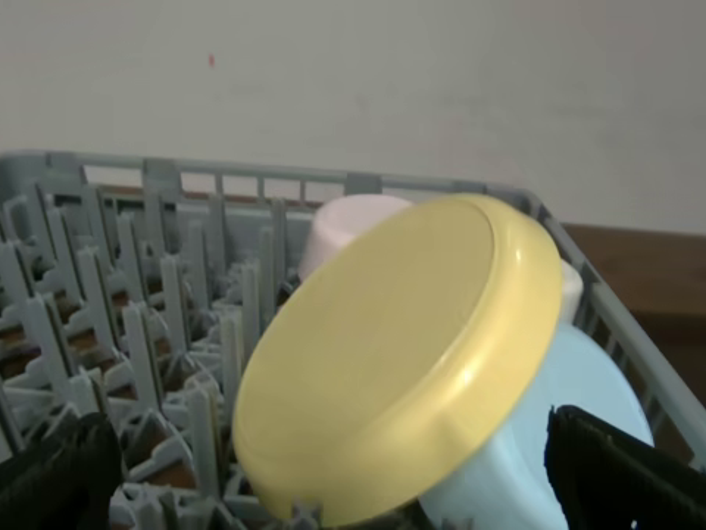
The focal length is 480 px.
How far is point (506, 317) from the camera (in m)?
0.166
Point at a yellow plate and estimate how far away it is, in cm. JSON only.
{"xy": [400, 352], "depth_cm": 18.4}
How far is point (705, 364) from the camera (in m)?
0.378
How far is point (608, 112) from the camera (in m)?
0.540
